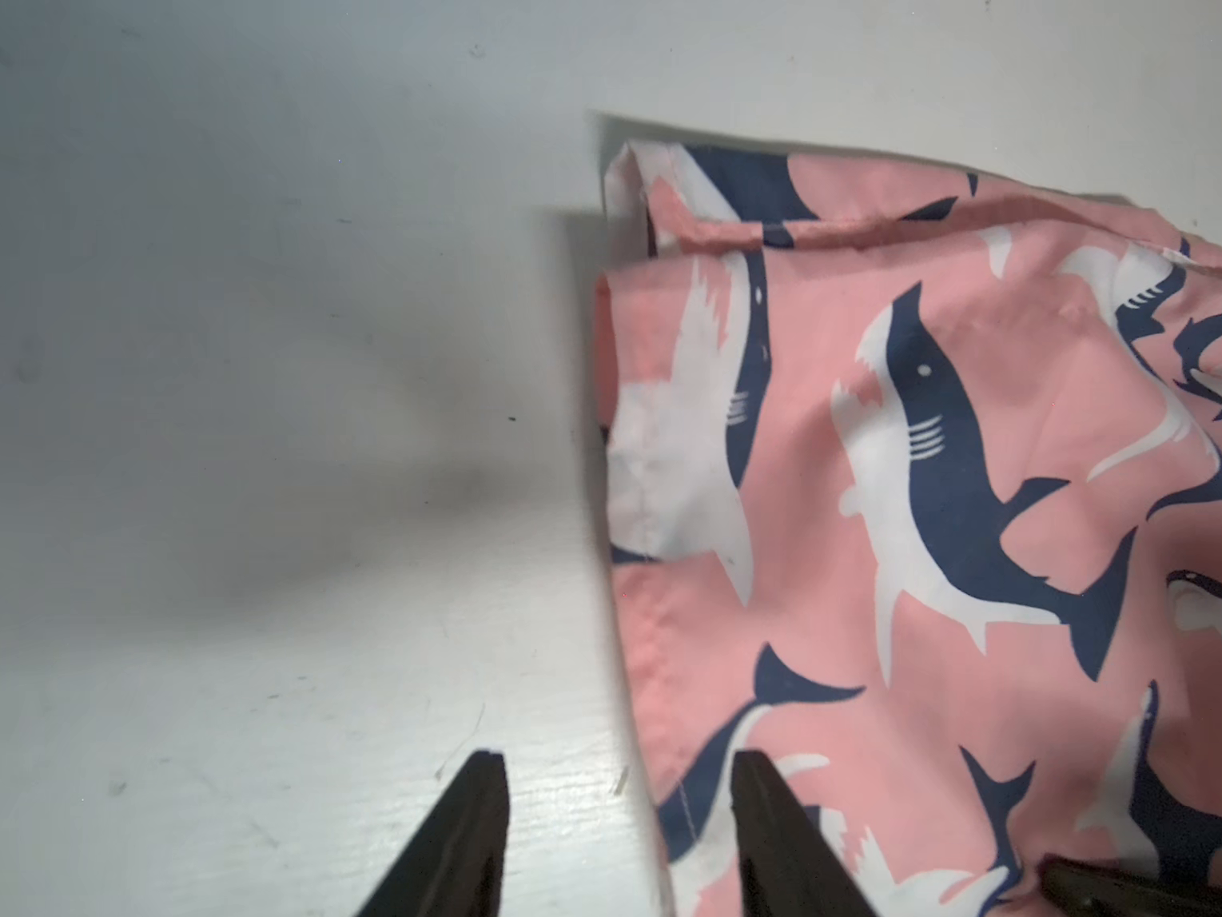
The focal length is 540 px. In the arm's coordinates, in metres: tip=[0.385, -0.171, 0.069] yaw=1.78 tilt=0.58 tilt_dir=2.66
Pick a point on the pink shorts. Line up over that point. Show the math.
Pink shorts: at (946, 497)
Spot straight below the gripper: (549, 665)
Gap right in the picture ≈ 0.132 m
Gap up in the picture ≈ 0.039 m
Picture right, in the arm's axes = (cos(yaw), sin(yaw)) = (cos(1.78), sin(1.78)) = (-0.208, 0.978)
Picture up, in the arm's axes = (-sin(yaw), cos(yaw)) = (-0.978, -0.208)
Move = gap right * picture right + gap up * picture up = 0.132 * (-0.208, 0.978) + 0.039 * (-0.978, -0.208) = (-0.066, 0.121) m
Goal = tip + move = (0.385, -0.171) + (-0.066, 0.121) = (0.319, -0.050) m
Distance to move = sqrt((-0.066)^2 + 0.121^2) = 0.138 m
Lined up already (within 0.02 m)? 0.138 >= 0.02, so no
